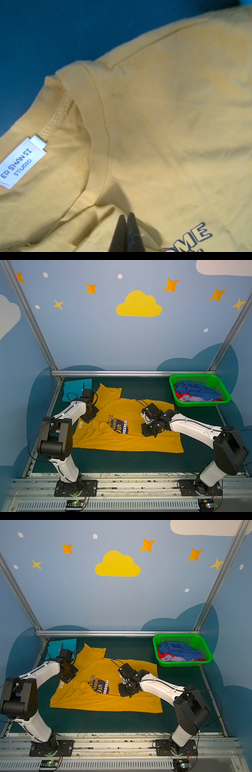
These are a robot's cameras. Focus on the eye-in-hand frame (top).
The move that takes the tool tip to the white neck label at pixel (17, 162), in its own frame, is 8 cm to the left, 2 cm up and 3 cm forward.
